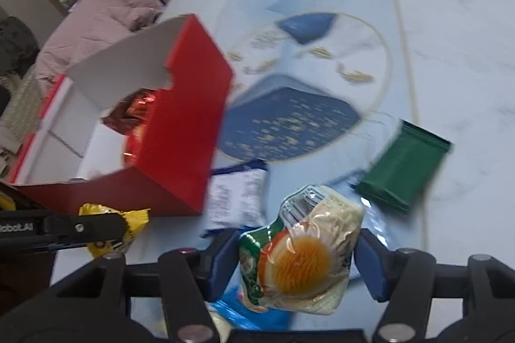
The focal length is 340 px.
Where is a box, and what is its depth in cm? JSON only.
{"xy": [69, 165], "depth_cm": 44.4}
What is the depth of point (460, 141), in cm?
28.3
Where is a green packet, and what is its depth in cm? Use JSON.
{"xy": [296, 260], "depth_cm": 12.1}
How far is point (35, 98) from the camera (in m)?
1.443
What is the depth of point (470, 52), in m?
0.328
